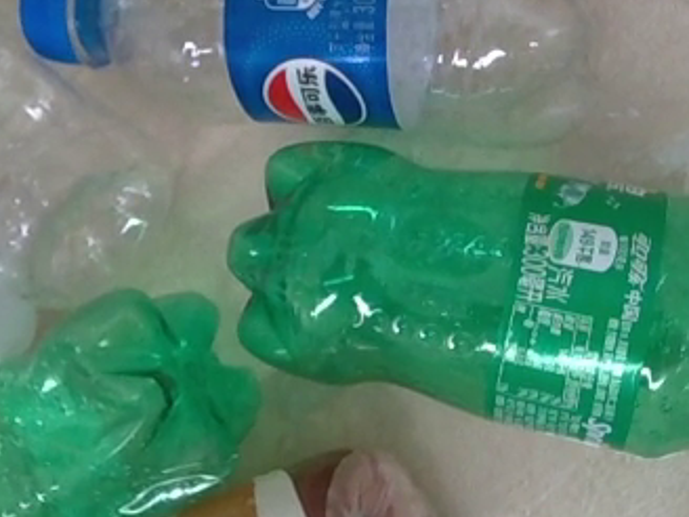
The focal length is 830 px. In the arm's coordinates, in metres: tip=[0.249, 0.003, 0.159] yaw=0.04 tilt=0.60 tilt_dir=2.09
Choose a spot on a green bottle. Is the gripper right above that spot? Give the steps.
Green bottle: pixel (612, 316)
Going straight down, the gripper lands at: (483, 363)
Gap right in the picture: about 0.027 m
Gap up in the picture: about 0.012 m
Picture right, in the arm's axes = (cos(yaw), sin(yaw)) = (cos(0.04), sin(0.04)) = (0.999, 0.040)
Picture up, in the arm's axes = (-sin(yaw), cos(yaw)) = (-0.040, 0.999)
Move = gap right * picture right + gap up * picture up = 0.027 * (0.999, 0.040) + 0.012 * (-0.040, 0.999) = (0.026, 0.013) m
Target = tip + move = (0.249, 0.003) + (0.026, 0.013) = (0.275, 0.016) m
Distance to move = sqrt(0.026^2 + 0.013^2) = 0.029 m
Lined up (within 0.02 m)? 0.029 >= 0.02, so no
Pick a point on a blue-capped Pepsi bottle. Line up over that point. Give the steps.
Blue-capped Pepsi bottle: pixel (322, 15)
Going straight down, the gripper lands at: (483, 363)
Gap right in the picture: about -0.036 m
Gap up in the picture: about 0.079 m
Picture right, in the arm's axes = (cos(yaw), sin(yaw)) = (cos(0.04), sin(0.04)) = (0.999, 0.040)
Picture up, in the arm's axes = (-sin(yaw), cos(yaw)) = (-0.040, 0.999)
Move = gap right * picture right + gap up * picture up = -0.036 * (0.999, 0.040) + 0.079 * (-0.040, 0.999) = (-0.039, 0.077) m
Target = tip + move = (0.249, 0.003) + (-0.039, 0.077) = (0.210, 0.080) m
Distance to move = sqrt((-0.039)^2 + 0.077^2) = 0.086 m
Lined up already (within 0.02 m)? 0.086 >= 0.02, so no
